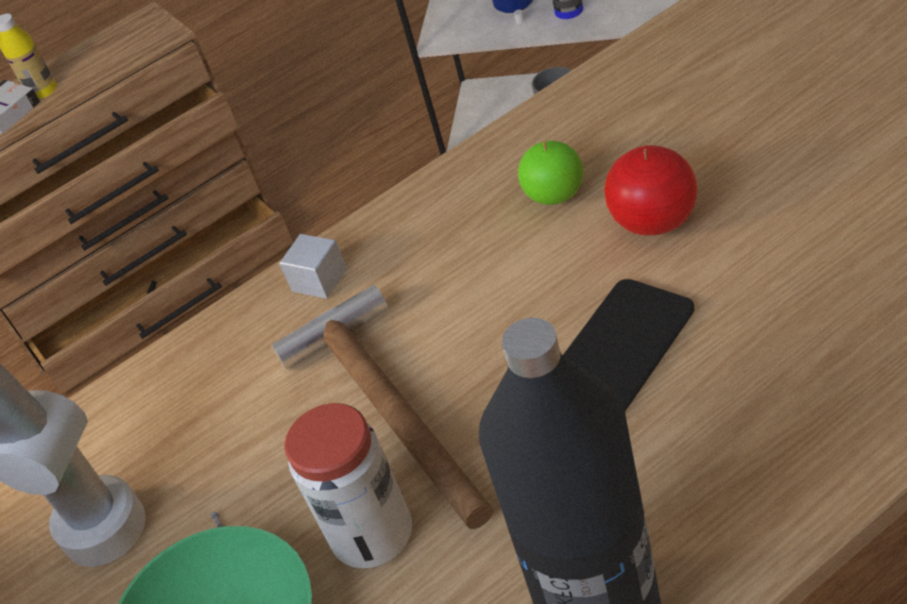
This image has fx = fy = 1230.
Operator: How far off is the jar located at (348,485) from the hammer located at (385,396)? Measure in centimetres. No need to be exact.
Robot: 17 cm
Operator: How far does the camera sit from the block located at (313,265)? Measure in centimetres. No need to be exact.
Robot: 116 cm
Operator: which one is more distant the hammer located at (385,396) or the jar located at (348,485)
Robot: The hammer
Operator: How far off is the point at (183,156) from whoever took this picture? Measure in centimetres. No need to be exact.
Robot: 213 cm
Operator: Find the distance between the bottle located at (566,477) and the camera. Measure in centimetres. No need to be exact.
Robot: 70 cm
Operator: What is the direct line distance between the bottle located at (566,477) and the block located at (313,265)? Measure in centimetres. No need to be exact.
Robot: 52 cm
Operator: So how far away from us is the point at (263,544) in this picture? Measure in centimetres. No need to be exact.
Robot: 96 cm
Operator: Which one is closer to the lens, the point at (739,329) or the point at (144,131), in this image?
Robot: The point at (739,329)
